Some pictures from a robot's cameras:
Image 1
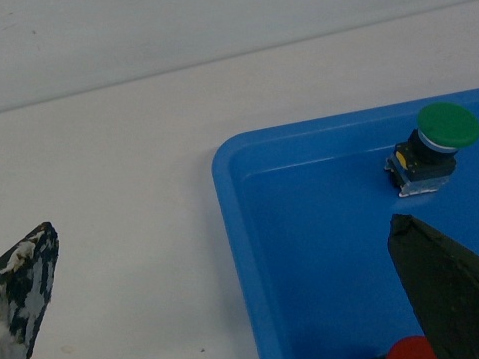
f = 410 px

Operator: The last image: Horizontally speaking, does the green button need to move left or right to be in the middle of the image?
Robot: left
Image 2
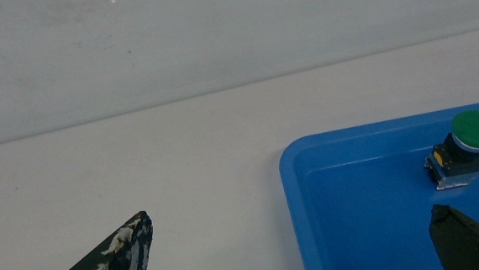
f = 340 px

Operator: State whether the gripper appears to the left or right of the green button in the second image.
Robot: left
